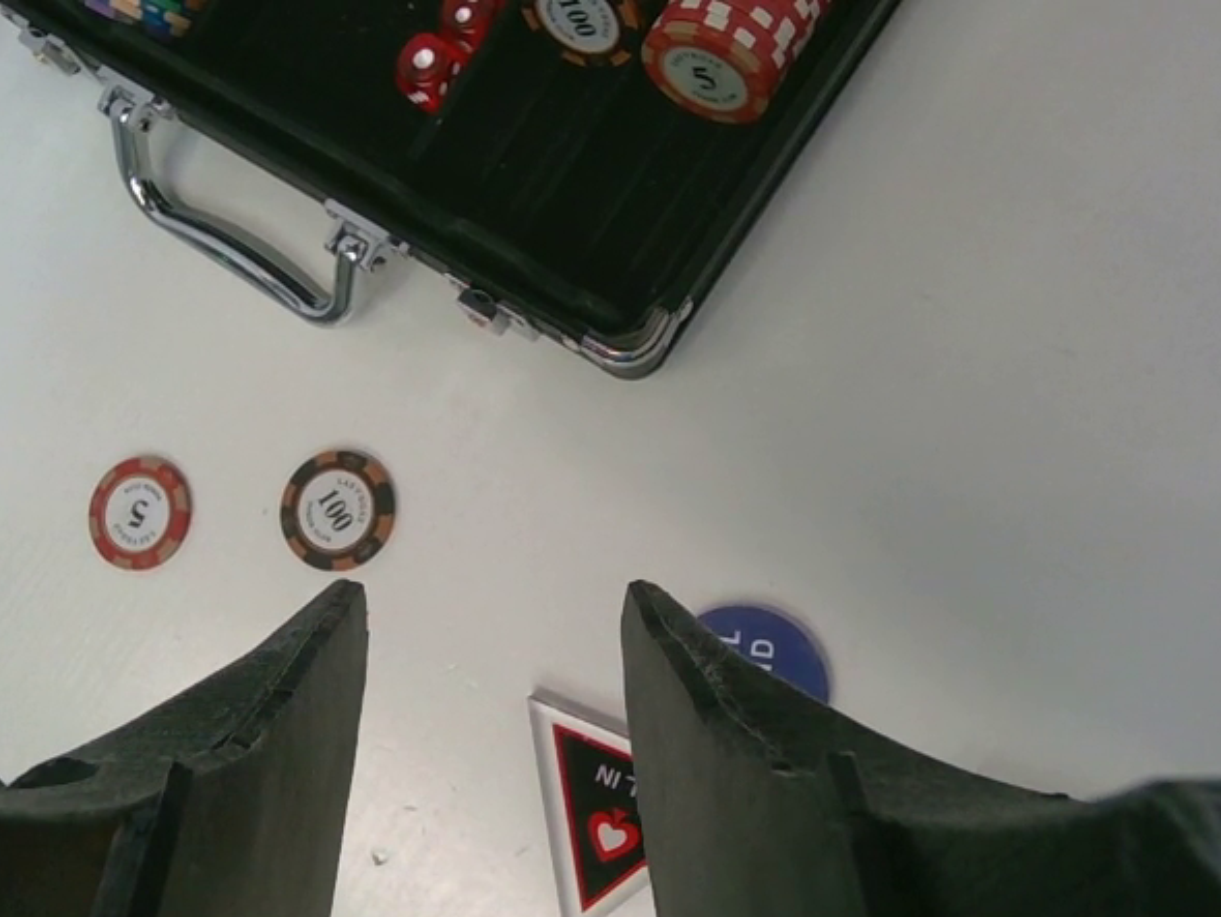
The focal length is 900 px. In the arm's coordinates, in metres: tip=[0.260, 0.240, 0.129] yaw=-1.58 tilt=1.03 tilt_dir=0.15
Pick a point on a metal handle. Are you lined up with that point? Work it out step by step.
Metal handle: at (359, 243)
Where the gripper would land, going straight down: (607, 599)
Error right in the image ≈ -0.070 m
Error up in the image ≈ 0.108 m
Image right, in the arm's axes = (cos(yaw), sin(yaw)) = (cos(-1.58), sin(-1.58)) = (-0.009, -1.000)
Image up, in the arm's axes = (-sin(yaw), cos(yaw)) = (1.000, -0.009)
Move = error right × image right + error up × image up = -0.070 × (-0.009, -1.000) + 0.108 × (1.000, -0.009) = (0.109, 0.069) m
New position = tip + move = (0.260, 0.240) + (0.109, 0.069) = (0.369, 0.309) m
Distance to move = √(0.109² + 0.069²) = 0.129 m
Lined up (within 0.02 m)? 0.129 ≥ 0.02, so no
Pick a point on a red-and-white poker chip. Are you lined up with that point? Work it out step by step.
Red-and-white poker chip: at (139, 508)
Where the gripper would land, going straight down: (607, 599)
Error right in the image ≈ -0.165 m
Error up in the image ≈ 0.032 m
Image right, in the arm's axes = (cos(yaw), sin(yaw)) = (cos(-1.58), sin(-1.58)) = (-0.009, -1.000)
Image up, in the arm's axes = (-sin(yaw), cos(yaw)) = (1.000, -0.009)
Move = error right × image right + error up × image up = -0.165 × (-0.009, -1.000) + 0.032 × (1.000, -0.009) = (0.033, 0.165) m
New position = tip + move = (0.260, 0.240) + (0.033, 0.165) = (0.293, 0.405) m
Distance to move = √(0.033² + 0.165²) = 0.168 m
Lined up (within 0.02 m)? 0.168 ≥ 0.02, so no
